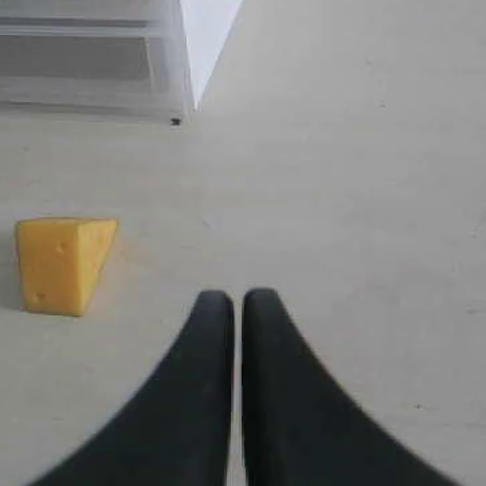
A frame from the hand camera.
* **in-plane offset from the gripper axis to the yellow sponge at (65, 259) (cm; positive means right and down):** (-8.8, 9.4)
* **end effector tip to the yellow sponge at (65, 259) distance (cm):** 23.6
